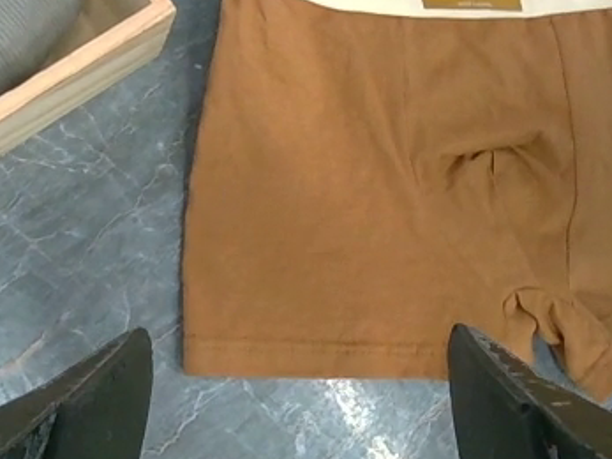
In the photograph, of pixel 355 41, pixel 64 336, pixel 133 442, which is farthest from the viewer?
pixel 355 41

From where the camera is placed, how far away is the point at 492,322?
32.5 cm

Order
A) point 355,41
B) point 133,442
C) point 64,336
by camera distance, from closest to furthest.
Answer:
point 133,442, point 64,336, point 355,41

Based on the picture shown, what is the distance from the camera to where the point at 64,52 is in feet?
0.930

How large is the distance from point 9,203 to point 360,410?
0.576 feet

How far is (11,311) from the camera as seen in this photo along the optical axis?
0.890 ft

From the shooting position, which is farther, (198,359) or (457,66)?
(457,66)

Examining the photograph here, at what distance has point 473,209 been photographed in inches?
13.55

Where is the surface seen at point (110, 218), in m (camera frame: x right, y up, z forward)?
(-0.081, 0.005, 0.288)

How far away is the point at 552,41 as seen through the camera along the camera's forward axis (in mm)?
370

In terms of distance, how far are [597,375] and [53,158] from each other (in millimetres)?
270

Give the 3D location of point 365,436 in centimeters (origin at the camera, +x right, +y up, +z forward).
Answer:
(2.8, -9.5, 31.4)

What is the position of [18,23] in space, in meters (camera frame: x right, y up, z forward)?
(-0.098, 0.070, 0.237)

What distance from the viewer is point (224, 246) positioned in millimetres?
301

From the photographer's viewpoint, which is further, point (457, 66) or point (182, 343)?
point (457, 66)

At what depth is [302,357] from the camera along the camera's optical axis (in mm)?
307

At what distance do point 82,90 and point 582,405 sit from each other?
0.741 ft

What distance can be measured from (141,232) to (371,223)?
105 mm

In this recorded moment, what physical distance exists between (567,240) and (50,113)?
0.256 m

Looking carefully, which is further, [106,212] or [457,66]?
[457,66]

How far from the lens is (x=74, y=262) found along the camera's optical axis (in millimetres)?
281

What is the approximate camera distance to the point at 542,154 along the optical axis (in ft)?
1.178
